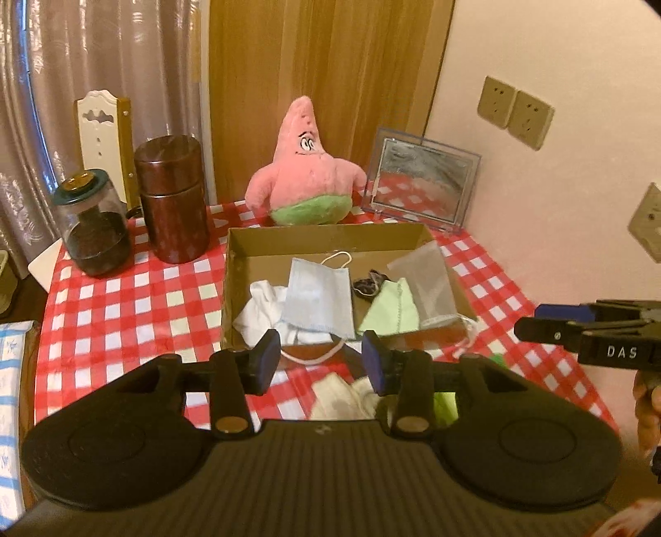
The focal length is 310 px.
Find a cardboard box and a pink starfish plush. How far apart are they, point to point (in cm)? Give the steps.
Cardboard box: pixel (258, 252), depth ≈ 51.1 cm
Pink starfish plush: pixel (306, 185), depth ≈ 49.7 cm
Gap across the image ≈ 13.7 cm
Depth gap = 51.1 - 49.7 = 1.4 cm
Total distance = sqrt(gap across the image^2 + depth gap^2) = sqrt(13.7^2 + 1.4^2) = 13.8 cm
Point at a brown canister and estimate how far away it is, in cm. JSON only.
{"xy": [168, 162], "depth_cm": 37.7}
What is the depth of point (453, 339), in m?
0.405
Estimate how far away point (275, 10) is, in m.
0.391
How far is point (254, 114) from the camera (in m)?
0.520
